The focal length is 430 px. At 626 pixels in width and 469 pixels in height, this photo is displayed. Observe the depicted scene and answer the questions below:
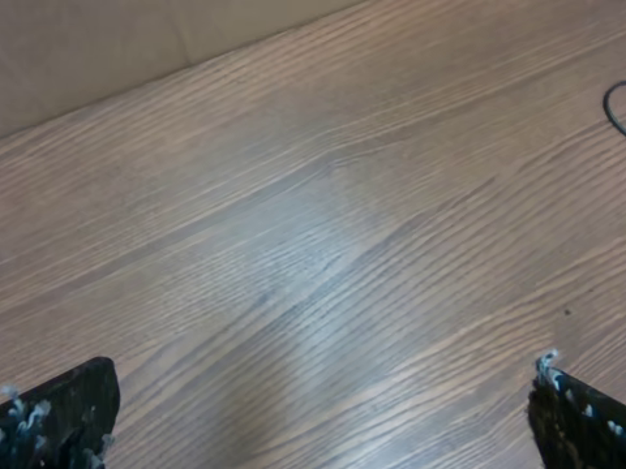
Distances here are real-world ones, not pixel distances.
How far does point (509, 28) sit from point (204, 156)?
1.293 ft

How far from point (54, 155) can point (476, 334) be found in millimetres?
454

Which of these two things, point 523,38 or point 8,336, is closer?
point 8,336

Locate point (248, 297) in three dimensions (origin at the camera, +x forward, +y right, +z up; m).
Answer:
(0.406, -0.061, -0.060)

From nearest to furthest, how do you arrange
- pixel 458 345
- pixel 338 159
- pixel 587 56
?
pixel 458 345 → pixel 338 159 → pixel 587 56

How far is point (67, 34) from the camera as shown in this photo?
1.186 ft

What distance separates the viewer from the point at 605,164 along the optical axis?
464 millimetres

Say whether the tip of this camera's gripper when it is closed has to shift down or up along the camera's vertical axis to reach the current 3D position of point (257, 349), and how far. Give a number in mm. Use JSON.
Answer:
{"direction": "down", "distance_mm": 73}

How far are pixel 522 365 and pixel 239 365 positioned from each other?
272 mm

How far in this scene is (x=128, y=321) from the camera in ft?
1.294

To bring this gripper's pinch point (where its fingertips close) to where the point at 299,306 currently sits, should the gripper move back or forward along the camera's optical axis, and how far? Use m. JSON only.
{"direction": "forward", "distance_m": 0.311}

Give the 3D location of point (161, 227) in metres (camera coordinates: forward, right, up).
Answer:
(0.418, -0.147, 0.007)

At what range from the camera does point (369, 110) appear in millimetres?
462

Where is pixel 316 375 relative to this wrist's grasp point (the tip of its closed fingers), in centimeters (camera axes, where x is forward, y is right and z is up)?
(29.6, 0.0, -9.7)

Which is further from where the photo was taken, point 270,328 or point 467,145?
point 467,145

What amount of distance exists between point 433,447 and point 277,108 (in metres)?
0.370

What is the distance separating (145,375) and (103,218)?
155mm

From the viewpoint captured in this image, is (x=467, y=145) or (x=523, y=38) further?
(x=523, y=38)

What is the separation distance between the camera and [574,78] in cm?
49.0

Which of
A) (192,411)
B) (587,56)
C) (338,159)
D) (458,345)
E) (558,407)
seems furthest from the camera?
(587,56)

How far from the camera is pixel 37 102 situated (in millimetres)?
411

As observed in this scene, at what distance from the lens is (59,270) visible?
15.83 inches

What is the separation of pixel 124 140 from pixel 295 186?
18.0 centimetres

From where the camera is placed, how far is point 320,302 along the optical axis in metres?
0.408

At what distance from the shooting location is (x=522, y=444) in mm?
387

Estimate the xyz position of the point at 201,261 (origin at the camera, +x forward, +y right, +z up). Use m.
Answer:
(0.412, -0.107, -0.026)

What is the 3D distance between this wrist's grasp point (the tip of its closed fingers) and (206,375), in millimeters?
322
